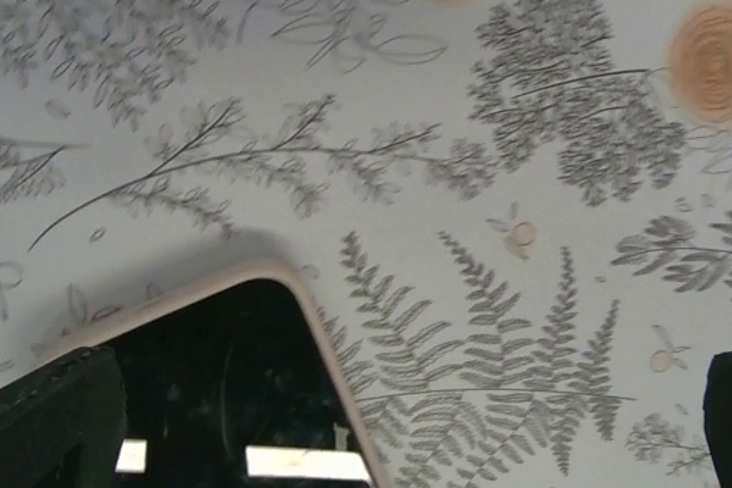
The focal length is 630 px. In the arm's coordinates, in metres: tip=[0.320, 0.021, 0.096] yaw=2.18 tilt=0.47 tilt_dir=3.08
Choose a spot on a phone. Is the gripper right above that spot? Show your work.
Phone: at (242, 415)
Spot straight below the gripper: (324, 253)
Offset right in the image ≈ -0.025 m
Offset up in the image ≈ -0.040 m
Image right, in the arm's axes = (cos(yaw), sin(yaw)) = (cos(2.18), sin(2.18)) = (-0.572, 0.820)
Image up, in the arm's axes = (-sin(yaw), cos(yaw)) = (-0.820, -0.572)
Move = offset right × image right + offset up × image up = -0.025 × (-0.572, 0.820) + (-0.040) × (-0.820, -0.572) = (0.047, 0.002) m
New position = tip + move = (0.320, 0.021) + (0.047, 0.002) = (0.367, 0.023) m
Distance to move = √(0.047² + 0.002²) = 0.047 m
Lined up (within 0.02 m)? 0.047 ≥ 0.02, so no
